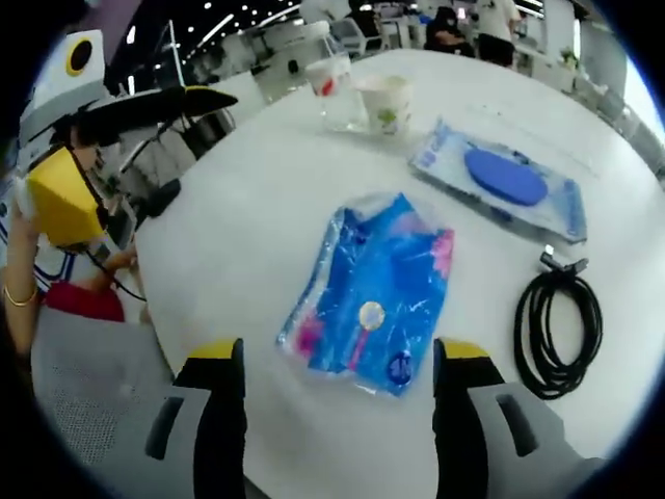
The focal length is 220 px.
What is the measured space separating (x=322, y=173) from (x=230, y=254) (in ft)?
0.470

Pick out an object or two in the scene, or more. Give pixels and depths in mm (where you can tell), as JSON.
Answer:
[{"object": "blue plastic packet", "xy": [372, 293], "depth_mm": 140}, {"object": "coiled black cable", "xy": [561, 333]}, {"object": "clear bottle", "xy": [333, 87]}, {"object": "paper cup", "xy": [386, 104], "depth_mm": 209}]

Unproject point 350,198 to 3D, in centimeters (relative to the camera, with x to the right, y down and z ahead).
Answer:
(1.4, -4.9, 22.2)

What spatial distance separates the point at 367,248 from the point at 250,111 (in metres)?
2.003

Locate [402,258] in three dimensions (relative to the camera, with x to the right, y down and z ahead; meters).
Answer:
(0.047, 0.009, 0.151)

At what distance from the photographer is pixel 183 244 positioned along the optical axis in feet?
0.845

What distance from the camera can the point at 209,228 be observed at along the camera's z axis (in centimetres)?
25.9

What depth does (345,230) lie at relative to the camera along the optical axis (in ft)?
0.577

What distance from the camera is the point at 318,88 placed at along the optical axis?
9.64 inches

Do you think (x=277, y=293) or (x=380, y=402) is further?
(x=277, y=293)

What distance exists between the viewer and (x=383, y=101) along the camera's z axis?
205 millimetres

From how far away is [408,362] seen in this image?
0.122m

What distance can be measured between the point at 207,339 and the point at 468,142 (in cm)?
36.8

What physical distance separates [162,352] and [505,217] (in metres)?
0.402

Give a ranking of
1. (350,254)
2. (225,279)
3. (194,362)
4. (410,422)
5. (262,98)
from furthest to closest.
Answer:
1. (262,98)
2. (225,279)
3. (350,254)
4. (410,422)
5. (194,362)

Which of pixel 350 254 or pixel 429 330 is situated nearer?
pixel 429 330

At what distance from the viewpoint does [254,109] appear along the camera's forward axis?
1578 millimetres

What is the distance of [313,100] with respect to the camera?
1.352 feet
